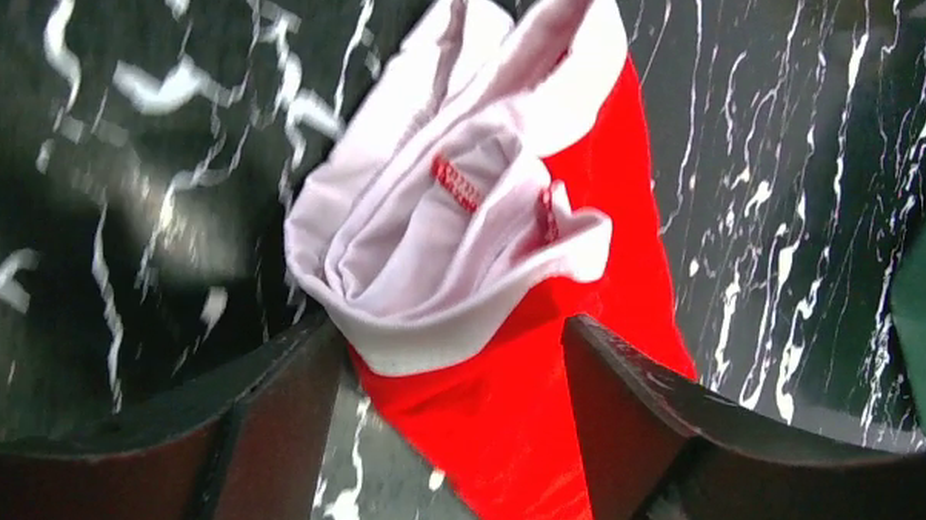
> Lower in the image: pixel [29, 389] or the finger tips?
pixel [29, 389]
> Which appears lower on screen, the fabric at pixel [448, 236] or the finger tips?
the finger tips
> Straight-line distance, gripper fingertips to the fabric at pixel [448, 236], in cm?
approx 2 centimetres
